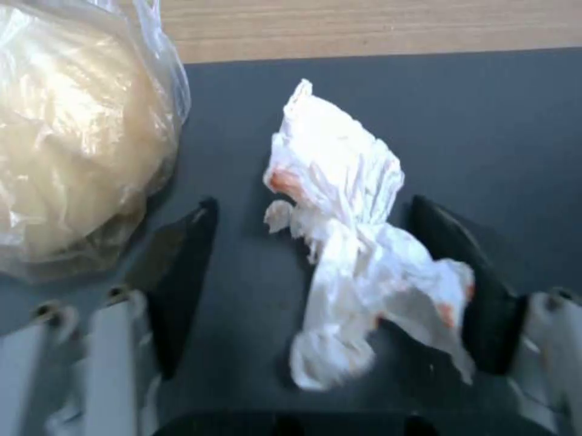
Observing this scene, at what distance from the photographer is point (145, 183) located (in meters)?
0.118

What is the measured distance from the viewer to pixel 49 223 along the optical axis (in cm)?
9.5

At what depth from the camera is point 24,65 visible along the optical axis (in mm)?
84

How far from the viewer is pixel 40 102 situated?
0.087m

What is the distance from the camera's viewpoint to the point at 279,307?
4.56 inches

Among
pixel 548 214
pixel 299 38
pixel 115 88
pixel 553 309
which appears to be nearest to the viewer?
pixel 553 309

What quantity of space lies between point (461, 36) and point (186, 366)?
0.230m

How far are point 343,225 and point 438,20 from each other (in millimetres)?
174

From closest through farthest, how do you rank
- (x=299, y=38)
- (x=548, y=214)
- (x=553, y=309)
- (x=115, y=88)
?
1. (x=553, y=309)
2. (x=115, y=88)
3. (x=548, y=214)
4. (x=299, y=38)

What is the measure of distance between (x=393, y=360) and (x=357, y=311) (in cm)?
2.7

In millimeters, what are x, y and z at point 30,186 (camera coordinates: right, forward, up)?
(-79, 89, 7)

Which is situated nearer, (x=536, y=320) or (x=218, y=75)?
(x=536, y=320)

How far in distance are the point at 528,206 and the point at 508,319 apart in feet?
0.273

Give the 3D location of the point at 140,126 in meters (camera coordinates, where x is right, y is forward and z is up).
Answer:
(-0.055, 0.107, 0.025)

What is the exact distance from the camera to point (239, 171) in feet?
0.471

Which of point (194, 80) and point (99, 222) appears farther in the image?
point (194, 80)

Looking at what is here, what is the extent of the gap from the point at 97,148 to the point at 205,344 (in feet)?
0.208

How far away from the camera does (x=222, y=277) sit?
0.120m

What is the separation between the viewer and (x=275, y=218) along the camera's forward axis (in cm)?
12.6

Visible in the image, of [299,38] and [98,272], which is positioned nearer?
[98,272]

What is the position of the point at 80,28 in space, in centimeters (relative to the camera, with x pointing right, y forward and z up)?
(-6.7, 9.2, 4.4)

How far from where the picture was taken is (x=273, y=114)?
0.533ft

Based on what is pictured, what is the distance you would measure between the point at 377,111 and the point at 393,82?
2.5 cm
